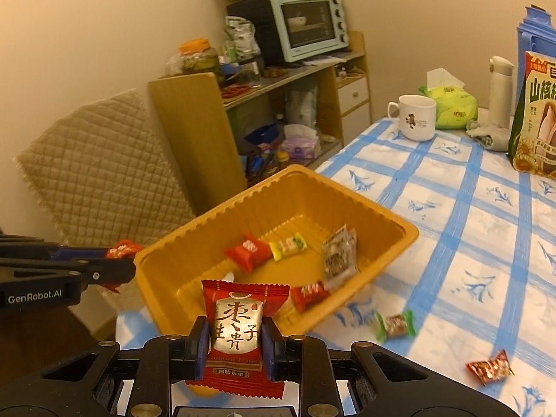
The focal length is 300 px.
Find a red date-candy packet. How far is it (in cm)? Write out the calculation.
Pixel: (254, 252)
Edge pixels: (242, 243), (258, 265)
Apparent span = √((258 − 242)² + (265 − 243)²) = 27 px
True span ≈ 3.4 cm
Distance = focal length × true span / apparent span = 300 × 3.4 / 27 = 37.8 cm
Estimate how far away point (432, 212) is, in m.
0.374
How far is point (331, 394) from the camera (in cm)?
6.3
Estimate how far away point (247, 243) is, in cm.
38.0
